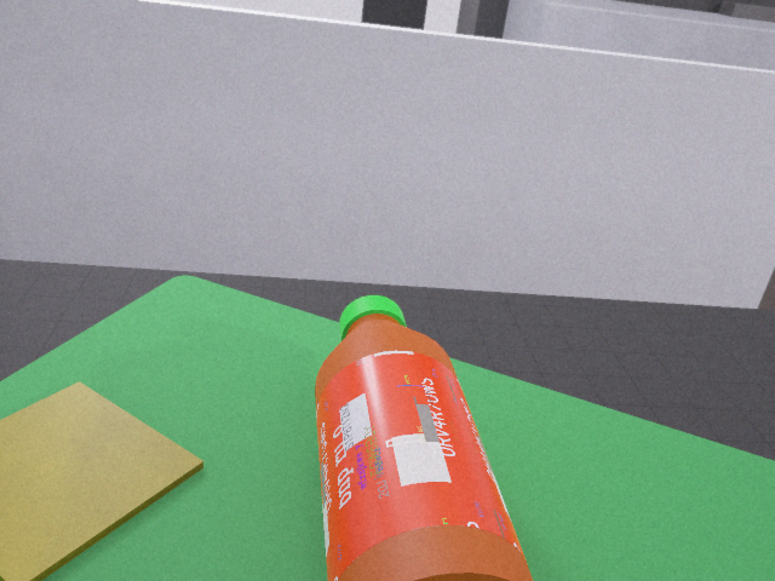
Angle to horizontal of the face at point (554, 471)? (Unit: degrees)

0

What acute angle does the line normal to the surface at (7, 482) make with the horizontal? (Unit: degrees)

90

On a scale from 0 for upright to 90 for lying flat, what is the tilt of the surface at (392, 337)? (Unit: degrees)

87

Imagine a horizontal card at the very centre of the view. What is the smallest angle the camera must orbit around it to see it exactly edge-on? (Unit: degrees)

28

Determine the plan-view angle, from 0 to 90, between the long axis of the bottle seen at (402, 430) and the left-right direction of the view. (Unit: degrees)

82

